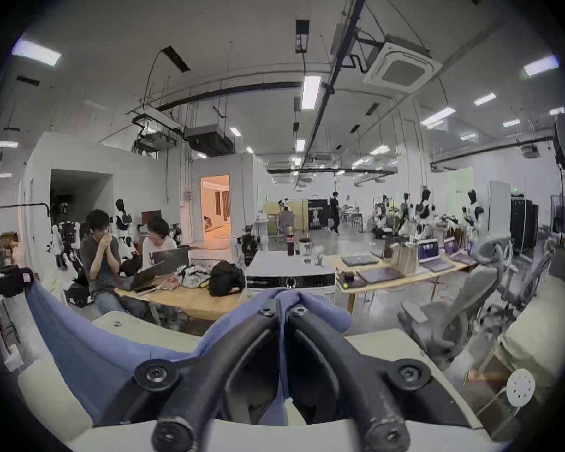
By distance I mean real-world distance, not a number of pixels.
Please give distance of pixel (185,81) from pixel (254,146). No need to be exact. Tell me briefly.

Around 4.6 meters, point to point.

Depth estimate for pixel (227,179), please. No need to be exact. Answer in a sentence.

The camera is 6.0 meters from pixel (227,179).

Please report the distance between the lens and pixel (354,150). No need to be exact. Tell me briefly.

Around 7.9 meters.

camera to pixel (132,179) distance pls
No need to be exact. Tell me briefly.

Approximately 3.8 meters.

Checking: how far is pixel (185,81) from my camera right now? No need to be exact. Answer in a sentence.

The depth is 3.6 meters.

Tell me the distance from the camera to pixel (174,144). No need to be exact. Tell me briefly.

Looks like 4.7 meters.

does pixel (254,146) sit closer to the lens than pixel (250,67) does
(Y/N)

N.

